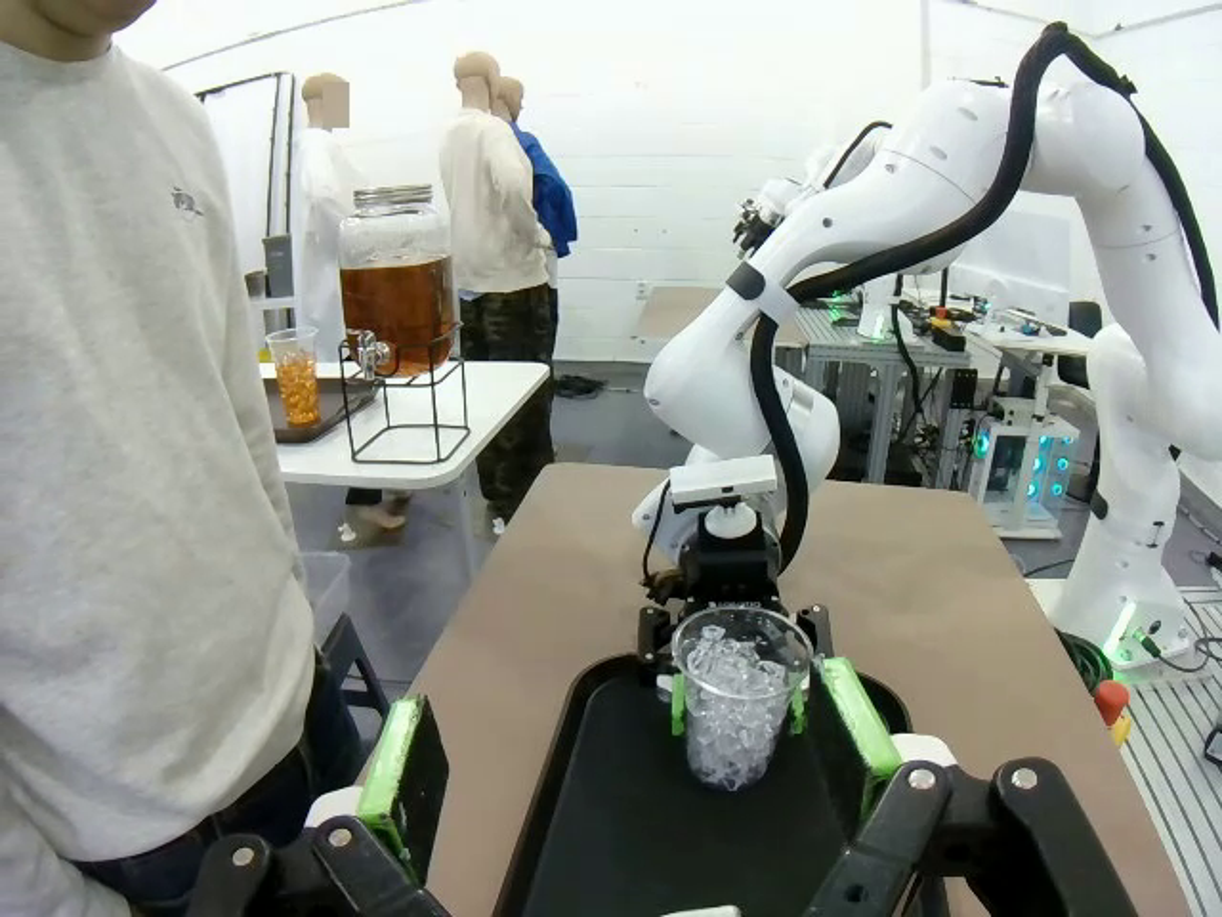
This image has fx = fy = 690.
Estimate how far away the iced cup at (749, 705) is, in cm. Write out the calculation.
True size ≈ 12.0 cm
Edges: (736, 607), (759, 778)
Size in pixels = √((759 - 736)² + (778 - 607)²) = 173 px
Depth = focal length × true size / size in pixels = 690 × 12.0 / 173 = 47.9 cm
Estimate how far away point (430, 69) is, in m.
3.372
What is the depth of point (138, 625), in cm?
30.2
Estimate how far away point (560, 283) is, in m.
4.079
